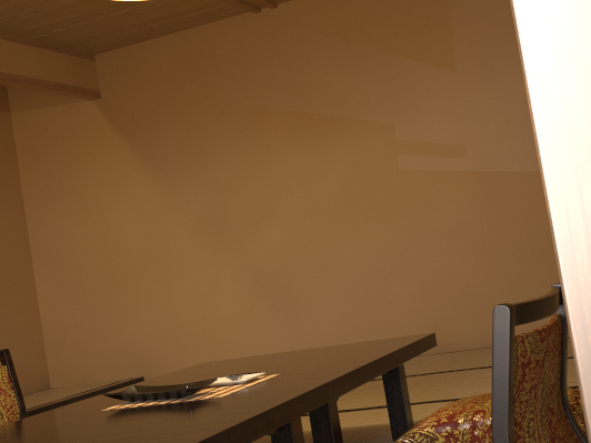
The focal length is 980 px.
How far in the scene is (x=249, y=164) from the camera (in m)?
6.86

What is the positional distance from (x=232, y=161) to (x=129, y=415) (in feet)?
14.4

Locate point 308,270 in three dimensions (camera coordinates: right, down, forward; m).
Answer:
(0.09, 0.33, 6.70)

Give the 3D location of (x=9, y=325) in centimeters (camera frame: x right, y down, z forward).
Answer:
(-209, 76, 722)

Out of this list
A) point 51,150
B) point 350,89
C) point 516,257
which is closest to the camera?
point 516,257

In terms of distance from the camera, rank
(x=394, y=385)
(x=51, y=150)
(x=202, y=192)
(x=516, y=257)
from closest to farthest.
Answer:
1. (x=394, y=385)
2. (x=516, y=257)
3. (x=202, y=192)
4. (x=51, y=150)

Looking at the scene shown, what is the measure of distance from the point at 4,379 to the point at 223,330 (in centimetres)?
309

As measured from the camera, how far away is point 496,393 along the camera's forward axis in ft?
5.83

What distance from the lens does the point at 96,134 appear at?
7343mm

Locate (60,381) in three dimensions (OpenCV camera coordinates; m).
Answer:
(-1.78, 1.21, 7.50)

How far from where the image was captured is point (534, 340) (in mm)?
1887

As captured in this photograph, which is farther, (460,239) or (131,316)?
(131,316)

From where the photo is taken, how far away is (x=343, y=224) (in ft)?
21.6

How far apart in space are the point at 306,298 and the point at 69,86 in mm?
2249

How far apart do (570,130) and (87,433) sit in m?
2.30

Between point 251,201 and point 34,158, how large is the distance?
6.12 ft

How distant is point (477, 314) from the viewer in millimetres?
6254

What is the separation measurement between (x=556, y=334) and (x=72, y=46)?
559cm

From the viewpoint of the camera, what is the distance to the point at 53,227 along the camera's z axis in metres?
7.50

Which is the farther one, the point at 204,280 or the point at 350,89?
the point at 204,280

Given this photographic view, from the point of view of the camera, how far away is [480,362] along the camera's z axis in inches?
217

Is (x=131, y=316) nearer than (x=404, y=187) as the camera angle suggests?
No

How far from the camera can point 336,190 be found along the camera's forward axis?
6608mm
